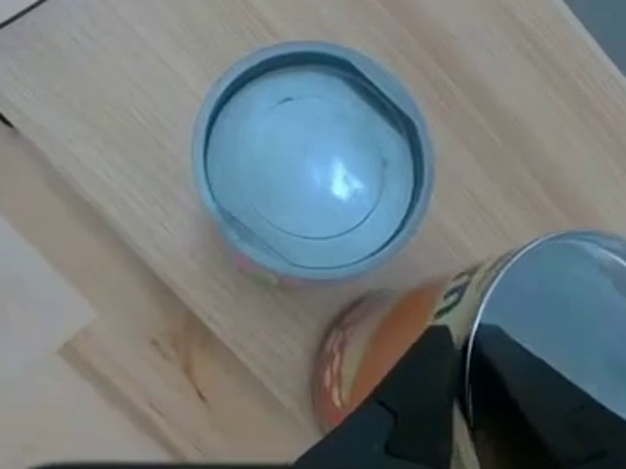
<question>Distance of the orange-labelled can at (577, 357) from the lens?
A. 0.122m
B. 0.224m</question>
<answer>A. 0.122m</answer>
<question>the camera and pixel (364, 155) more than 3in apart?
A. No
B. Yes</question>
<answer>B. Yes</answer>
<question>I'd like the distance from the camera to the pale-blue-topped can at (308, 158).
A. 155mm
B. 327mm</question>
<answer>A. 155mm</answer>
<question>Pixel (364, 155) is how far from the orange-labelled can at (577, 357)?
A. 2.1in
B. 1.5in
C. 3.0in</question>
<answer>C. 3.0in</answer>
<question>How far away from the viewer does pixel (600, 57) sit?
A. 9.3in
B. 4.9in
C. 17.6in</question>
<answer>A. 9.3in</answer>
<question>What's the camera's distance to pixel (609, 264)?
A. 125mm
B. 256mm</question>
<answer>A. 125mm</answer>
